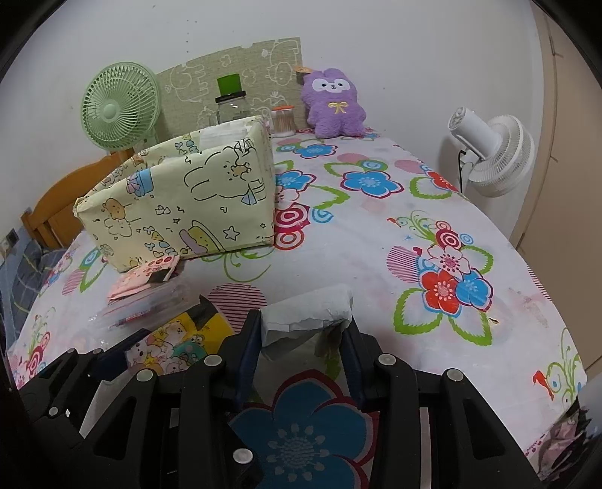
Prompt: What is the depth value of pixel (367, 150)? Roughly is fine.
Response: 15 in

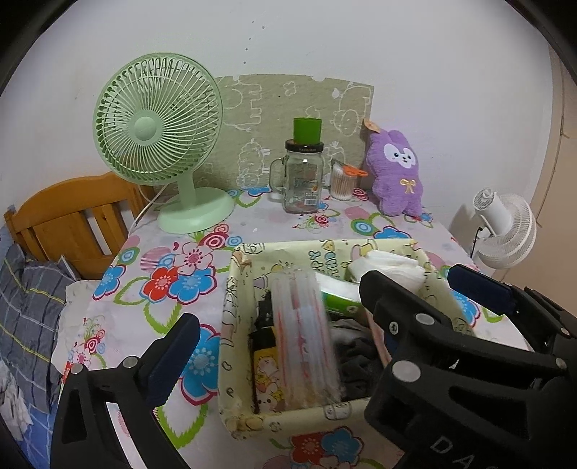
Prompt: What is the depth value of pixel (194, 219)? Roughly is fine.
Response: 15 in

